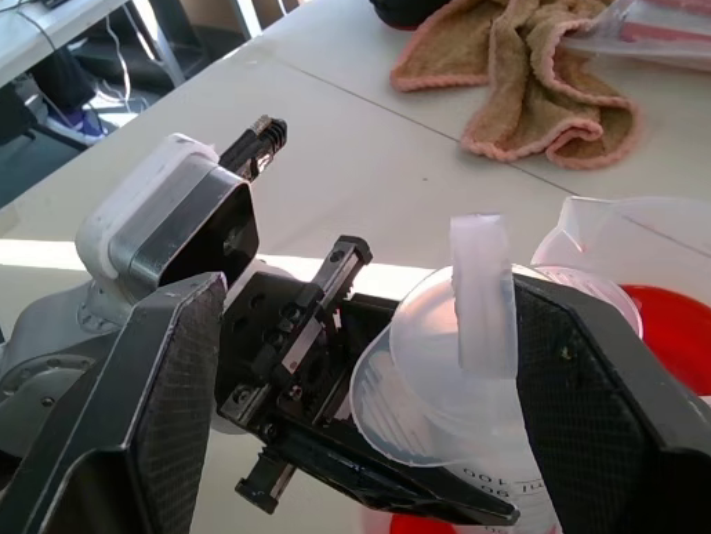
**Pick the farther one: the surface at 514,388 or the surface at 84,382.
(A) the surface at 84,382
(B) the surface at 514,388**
(B)

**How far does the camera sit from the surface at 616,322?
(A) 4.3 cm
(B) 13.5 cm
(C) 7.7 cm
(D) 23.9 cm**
(C)

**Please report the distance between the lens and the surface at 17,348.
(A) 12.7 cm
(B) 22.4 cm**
(B)

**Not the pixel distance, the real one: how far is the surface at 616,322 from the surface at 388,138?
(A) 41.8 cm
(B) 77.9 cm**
(A)

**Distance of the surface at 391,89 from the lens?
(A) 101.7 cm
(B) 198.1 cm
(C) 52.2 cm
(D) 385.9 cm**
(C)

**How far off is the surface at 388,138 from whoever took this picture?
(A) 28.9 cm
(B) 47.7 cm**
(B)

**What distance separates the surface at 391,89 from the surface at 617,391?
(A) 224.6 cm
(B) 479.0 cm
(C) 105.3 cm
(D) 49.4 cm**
(D)

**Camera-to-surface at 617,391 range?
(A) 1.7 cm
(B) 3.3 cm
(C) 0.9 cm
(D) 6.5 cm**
(D)

